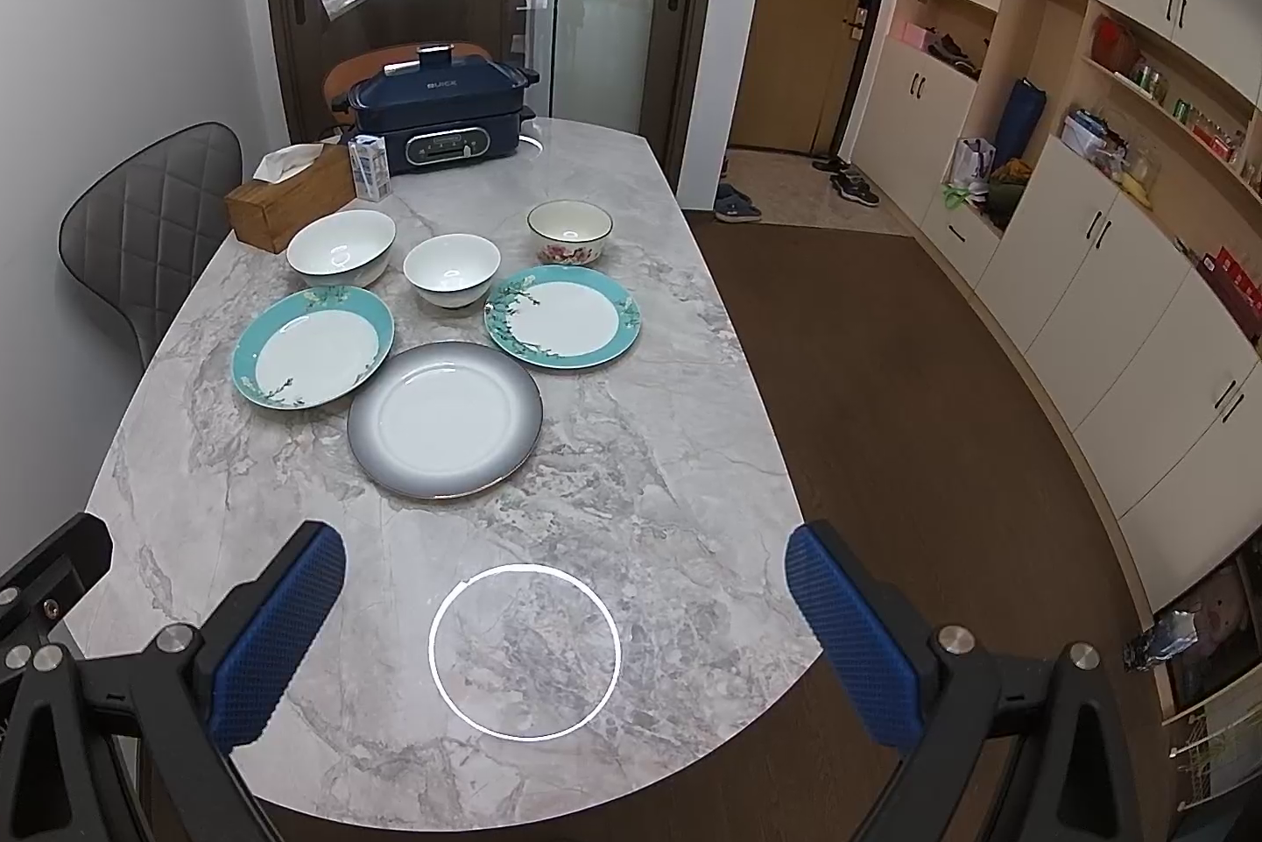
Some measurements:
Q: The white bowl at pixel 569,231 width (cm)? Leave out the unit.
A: 10.6
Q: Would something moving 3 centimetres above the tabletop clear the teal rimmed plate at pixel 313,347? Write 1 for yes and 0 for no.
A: 1
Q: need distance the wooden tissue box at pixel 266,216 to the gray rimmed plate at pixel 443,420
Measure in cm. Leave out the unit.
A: 46.4
